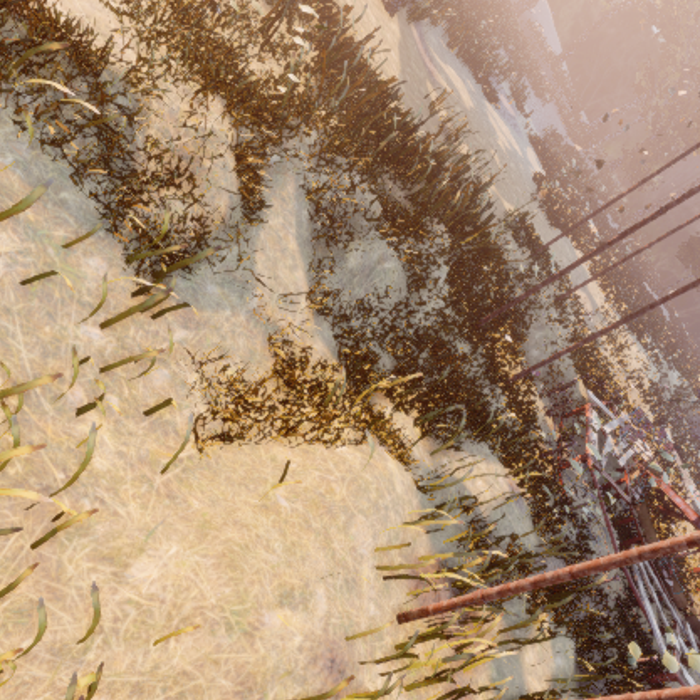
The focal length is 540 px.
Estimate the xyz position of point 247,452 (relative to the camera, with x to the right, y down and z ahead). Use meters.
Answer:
(-1.49, 1.52, 7.71)

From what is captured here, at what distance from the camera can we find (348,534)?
7640 millimetres

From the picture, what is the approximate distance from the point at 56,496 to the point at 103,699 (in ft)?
6.61

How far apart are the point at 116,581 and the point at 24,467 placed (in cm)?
147

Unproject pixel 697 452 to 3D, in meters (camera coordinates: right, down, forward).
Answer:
(23.22, 6.94, 35.10)

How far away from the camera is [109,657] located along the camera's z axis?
4733 mm

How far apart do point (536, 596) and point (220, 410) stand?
845 cm

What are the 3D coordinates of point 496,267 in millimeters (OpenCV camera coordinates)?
(4564, -2472, 17137)

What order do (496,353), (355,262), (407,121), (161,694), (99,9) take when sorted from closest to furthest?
(161,694), (99,9), (355,262), (496,353), (407,121)

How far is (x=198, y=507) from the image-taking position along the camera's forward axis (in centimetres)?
645

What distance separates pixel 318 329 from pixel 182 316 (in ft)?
11.6

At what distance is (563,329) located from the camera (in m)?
21.6

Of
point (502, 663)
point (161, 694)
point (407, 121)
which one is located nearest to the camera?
point (161, 694)

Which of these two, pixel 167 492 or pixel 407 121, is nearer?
pixel 167 492

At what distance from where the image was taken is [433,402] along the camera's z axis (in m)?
12.6

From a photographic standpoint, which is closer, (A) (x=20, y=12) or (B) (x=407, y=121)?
(A) (x=20, y=12)

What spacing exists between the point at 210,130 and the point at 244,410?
4245 mm

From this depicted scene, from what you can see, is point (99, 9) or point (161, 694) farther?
point (99, 9)

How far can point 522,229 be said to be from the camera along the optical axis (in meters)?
24.0

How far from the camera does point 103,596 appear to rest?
5055 mm

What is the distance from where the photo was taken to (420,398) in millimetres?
12148

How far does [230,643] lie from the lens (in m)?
5.34

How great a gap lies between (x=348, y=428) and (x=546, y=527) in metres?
7.49
